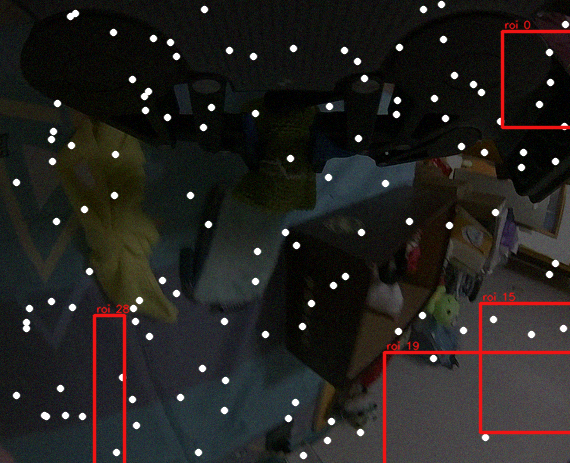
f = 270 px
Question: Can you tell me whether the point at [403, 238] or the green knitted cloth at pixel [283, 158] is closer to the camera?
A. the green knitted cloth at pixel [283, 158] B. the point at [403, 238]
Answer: A

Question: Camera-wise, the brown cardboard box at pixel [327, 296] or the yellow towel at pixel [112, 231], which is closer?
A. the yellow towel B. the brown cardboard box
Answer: A

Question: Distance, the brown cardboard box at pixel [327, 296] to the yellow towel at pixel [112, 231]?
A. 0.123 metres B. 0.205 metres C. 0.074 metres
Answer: B

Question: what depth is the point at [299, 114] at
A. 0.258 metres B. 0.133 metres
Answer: B

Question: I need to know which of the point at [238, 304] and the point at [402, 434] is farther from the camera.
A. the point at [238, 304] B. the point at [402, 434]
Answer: B

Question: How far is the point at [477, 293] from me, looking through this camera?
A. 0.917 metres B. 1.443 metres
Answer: A

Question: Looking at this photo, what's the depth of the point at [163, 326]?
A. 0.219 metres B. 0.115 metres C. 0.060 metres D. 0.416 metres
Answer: A

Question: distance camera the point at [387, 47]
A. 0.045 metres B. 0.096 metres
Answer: A

